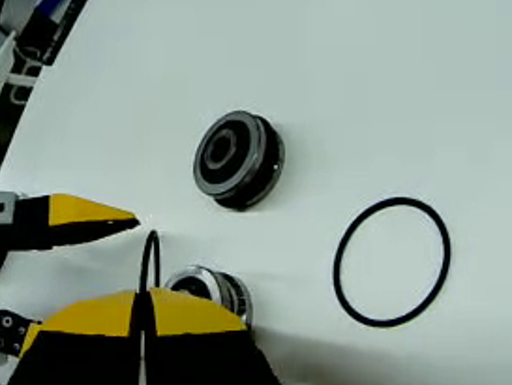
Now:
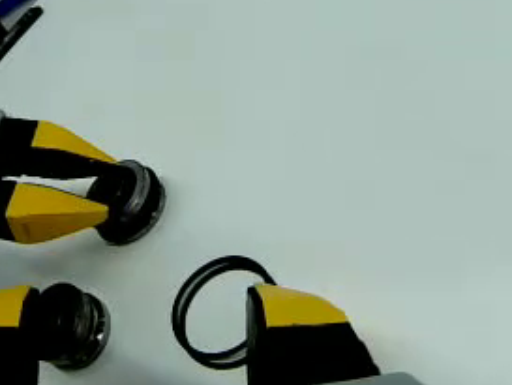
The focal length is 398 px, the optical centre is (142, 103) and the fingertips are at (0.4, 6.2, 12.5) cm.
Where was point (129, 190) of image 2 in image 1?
[244, 146]
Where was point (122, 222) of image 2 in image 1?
[245, 183]
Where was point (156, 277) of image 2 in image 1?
[298, 233]
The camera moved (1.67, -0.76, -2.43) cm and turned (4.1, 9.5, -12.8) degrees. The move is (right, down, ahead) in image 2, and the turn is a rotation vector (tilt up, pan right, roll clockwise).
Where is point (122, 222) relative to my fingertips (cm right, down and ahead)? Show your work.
In image 1: (245, 183)
Lens distortion: too large to triangulate
Depth by eye: about 18.5 cm
Right of the camera: about -1.0 cm
Down from the camera: about 5.7 cm
From the fingertips = (right, down, depth) - fingertips = (-1.0, 5.7, 18.5) - (0.4, 6.2, 12.5) = (-1.4, -0.5, 6.0) cm
Is that point where the fingertips would close? no
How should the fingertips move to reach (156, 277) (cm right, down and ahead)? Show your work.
In image 1: (298, 233)
Lens distortion: too large to triangulate
Depth by eye: about 16.8 cm
Right of the camera: about 0.6 cm
Down from the camera: about 7.9 cm
From the fingertips = (right, down, depth) - fingertips = (0.6, 7.9, 16.8) - (0.4, 6.2, 12.5) = (0.2, 1.7, 4.3) cm
Is that point where the fingertips would close? no
